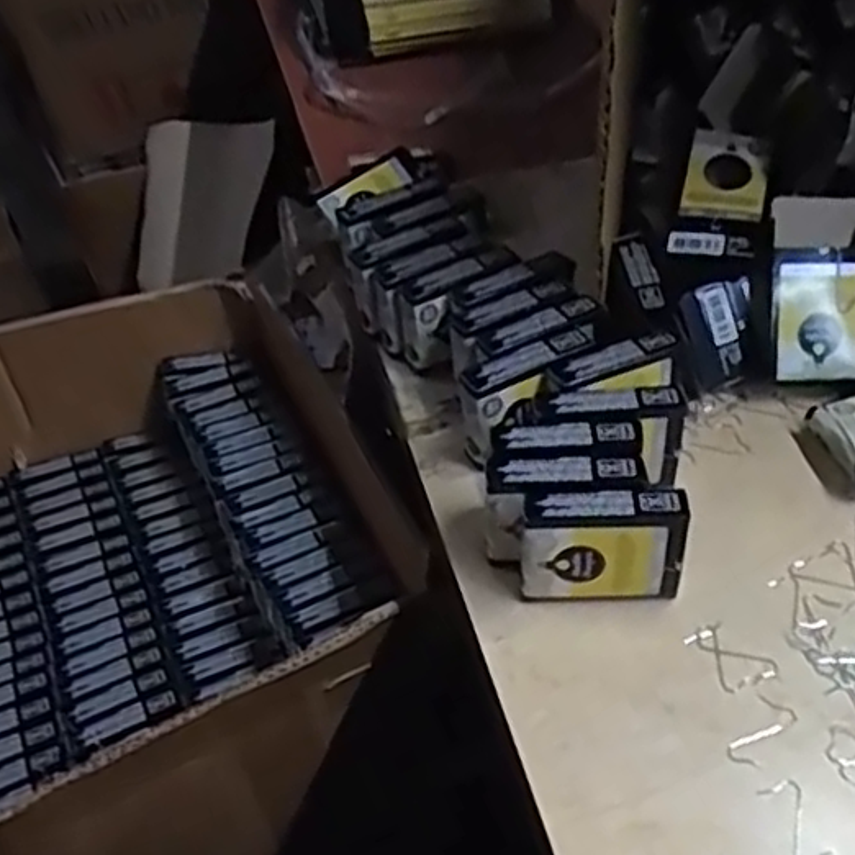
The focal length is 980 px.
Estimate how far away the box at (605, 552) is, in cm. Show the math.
Endpoints: (519, 548), (685, 543)
Actual size ≈ 7.5 cm
Size in the image = √((685 − 519)² + (548 − 543)²) = 166 px
Distance from the camera = focal length × actual size / size in the image = 980 × 7.5 / 166 = 44.3 cm
